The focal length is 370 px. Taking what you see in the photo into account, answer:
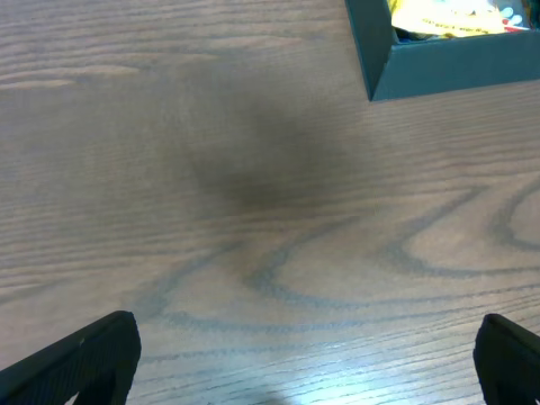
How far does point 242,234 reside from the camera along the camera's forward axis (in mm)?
308

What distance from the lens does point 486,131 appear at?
0.317m

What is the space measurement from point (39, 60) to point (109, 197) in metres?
0.159

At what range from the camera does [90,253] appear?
31.3 centimetres

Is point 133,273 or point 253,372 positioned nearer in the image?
point 253,372

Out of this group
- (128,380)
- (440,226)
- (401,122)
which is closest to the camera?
(128,380)

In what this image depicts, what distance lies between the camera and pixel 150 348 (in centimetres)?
29.0

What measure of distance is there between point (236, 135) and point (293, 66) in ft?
0.286

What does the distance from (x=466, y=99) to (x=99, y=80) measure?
344 millimetres

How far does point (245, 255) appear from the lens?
0.303 meters

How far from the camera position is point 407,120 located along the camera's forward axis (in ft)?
1.065

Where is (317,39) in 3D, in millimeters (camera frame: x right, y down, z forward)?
(47, -158, 352)

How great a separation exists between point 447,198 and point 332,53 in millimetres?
174

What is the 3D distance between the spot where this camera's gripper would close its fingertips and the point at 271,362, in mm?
206

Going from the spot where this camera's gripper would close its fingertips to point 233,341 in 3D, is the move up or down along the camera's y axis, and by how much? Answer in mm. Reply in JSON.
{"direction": "down", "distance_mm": 74}

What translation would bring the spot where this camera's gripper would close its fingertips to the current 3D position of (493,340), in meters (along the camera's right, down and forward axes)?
(0.045, -0.001, -0.014)

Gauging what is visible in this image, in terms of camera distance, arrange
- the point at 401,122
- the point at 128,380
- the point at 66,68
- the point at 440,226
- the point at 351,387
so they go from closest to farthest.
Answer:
the point at 128,380 < the point at 351,387 < the point at 440,226 < the point at 401,122 < the point at 66,68

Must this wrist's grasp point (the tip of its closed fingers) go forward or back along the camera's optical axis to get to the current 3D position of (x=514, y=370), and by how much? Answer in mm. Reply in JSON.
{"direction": "back", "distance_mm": 22}

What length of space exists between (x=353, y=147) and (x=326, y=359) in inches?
7.00

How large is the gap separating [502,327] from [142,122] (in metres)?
0.327

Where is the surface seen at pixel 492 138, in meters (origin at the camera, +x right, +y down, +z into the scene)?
(0.203, -0.058, 0.314)

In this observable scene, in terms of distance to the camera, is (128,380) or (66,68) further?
(66,68)

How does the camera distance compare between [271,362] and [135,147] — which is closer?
[271,362]

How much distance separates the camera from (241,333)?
28.8 centimetres

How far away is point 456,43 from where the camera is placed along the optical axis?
10.07 inches

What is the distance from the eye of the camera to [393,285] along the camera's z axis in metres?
0.288

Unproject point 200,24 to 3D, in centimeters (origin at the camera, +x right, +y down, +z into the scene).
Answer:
(-6.7, -17.5, 36.5)
